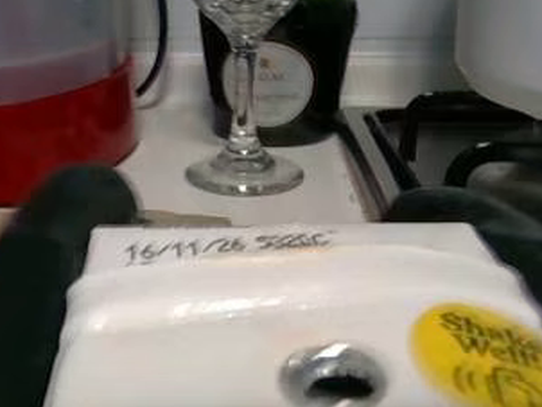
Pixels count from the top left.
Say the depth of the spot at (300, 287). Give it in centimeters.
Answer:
Its depth is about 6.4 centimeters.
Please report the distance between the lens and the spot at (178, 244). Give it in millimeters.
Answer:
Around 68 millimeters.
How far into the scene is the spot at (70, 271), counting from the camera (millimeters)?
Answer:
Close to 65 millimeters.
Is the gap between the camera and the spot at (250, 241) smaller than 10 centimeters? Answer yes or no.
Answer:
Yes.
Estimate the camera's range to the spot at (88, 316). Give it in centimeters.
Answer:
I'd estimate 6.3 centimeters.
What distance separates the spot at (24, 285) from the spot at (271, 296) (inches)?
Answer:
My estimate is 0.9 inches.
